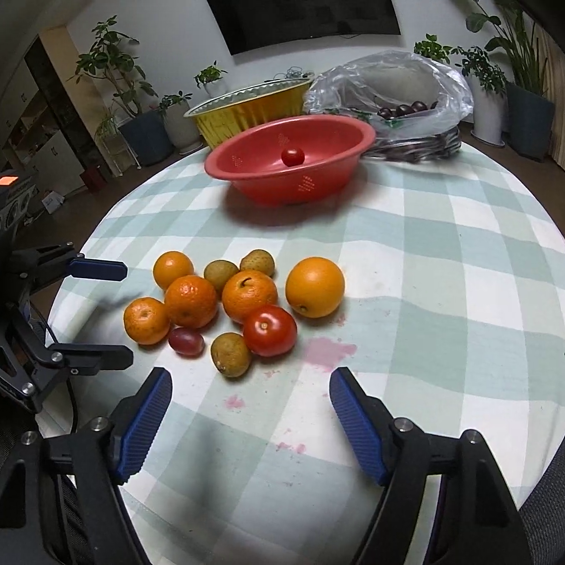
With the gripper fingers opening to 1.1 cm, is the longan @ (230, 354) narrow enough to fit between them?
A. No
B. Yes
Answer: A. No
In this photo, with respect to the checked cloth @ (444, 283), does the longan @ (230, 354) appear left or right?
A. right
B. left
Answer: B. left
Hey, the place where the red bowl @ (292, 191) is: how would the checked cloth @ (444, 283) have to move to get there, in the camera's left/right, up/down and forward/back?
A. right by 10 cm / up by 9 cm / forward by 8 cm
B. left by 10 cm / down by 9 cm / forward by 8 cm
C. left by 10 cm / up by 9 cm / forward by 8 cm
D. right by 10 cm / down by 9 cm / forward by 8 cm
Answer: C. left by 10 cm / up by 9 cm / forward by 8 cm
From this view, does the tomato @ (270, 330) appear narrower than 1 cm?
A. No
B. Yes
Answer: A. No
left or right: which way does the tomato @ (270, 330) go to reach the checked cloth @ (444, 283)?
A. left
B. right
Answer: B. right
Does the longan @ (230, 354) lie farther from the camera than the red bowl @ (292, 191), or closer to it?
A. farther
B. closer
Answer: B. closer
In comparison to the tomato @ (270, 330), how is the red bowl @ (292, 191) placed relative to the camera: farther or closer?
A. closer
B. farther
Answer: B. farther
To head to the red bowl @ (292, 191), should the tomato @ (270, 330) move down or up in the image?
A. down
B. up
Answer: B. up
